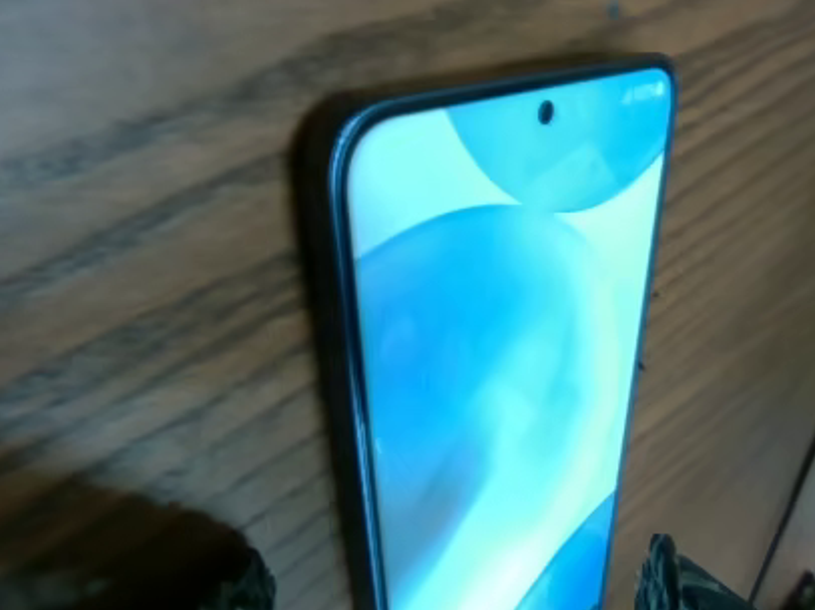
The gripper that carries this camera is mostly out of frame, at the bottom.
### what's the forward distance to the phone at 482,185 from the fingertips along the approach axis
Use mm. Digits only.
21

